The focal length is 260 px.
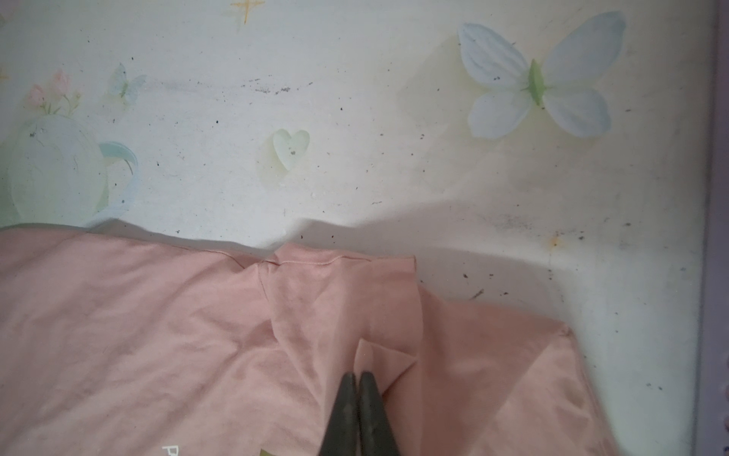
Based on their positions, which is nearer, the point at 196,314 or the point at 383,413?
the point at 383,413

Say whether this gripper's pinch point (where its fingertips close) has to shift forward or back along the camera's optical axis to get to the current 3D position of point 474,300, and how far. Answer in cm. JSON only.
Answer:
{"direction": "forward", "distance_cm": 8.4}

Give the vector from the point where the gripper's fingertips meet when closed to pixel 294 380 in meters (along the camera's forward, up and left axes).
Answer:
(0.105, -0.051, 0.048)

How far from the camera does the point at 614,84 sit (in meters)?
0.17

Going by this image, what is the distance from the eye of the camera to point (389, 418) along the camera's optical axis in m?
0.11

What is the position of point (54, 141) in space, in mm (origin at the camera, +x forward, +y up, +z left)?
(273, 102, 324)

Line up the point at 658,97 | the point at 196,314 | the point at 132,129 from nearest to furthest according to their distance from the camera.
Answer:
the point at 658,97, the point at 196,314, the point at 132,129

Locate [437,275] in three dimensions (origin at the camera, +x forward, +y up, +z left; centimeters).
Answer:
(18.4, -2.3, -5.8)

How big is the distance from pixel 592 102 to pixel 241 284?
284 mm

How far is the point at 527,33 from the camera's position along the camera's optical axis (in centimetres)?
18.2

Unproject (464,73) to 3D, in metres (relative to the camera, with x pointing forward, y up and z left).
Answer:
(0.189, 0.116, -0.079)

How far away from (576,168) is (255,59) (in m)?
0.27

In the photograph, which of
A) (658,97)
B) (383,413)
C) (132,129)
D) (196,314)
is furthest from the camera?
(132,129)

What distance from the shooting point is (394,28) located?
0.20m

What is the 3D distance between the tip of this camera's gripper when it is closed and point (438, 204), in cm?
13.4

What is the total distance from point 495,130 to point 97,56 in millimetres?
396

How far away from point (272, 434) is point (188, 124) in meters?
0.26

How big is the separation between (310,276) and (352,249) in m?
0.04

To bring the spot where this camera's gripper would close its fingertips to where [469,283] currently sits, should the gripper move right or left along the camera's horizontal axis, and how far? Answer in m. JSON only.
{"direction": "right", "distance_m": 0.080}

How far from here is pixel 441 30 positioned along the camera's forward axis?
7.66 inches

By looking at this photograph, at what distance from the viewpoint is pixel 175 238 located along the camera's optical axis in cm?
23.4

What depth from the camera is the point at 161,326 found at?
23.0 centimetres

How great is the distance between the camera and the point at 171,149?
241 mm

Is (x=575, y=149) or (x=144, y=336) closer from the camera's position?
(x=575, y=149)

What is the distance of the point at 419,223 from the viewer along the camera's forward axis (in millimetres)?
189

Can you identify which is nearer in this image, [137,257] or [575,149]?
[575,149]

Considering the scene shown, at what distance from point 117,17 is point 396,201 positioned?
0.34m
